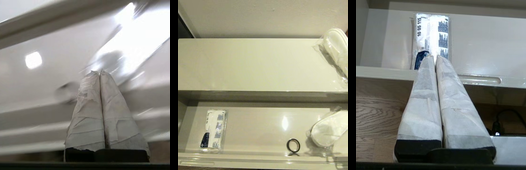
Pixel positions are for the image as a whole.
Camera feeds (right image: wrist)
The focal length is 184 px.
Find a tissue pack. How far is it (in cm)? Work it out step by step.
Position in the image: (430, 35)
Edge pixels: (413, 41), (449, 42)
Size in the image = √((449 - 413)² + (42 - 41)²) = 36 px
Real size ≈ 10.1 cm
Depth = focal length · real size / size in the image = 184 · 10.1 / 36 = 51.6 cm
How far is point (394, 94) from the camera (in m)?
0.447
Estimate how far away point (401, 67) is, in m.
0.525
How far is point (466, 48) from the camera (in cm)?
54.7
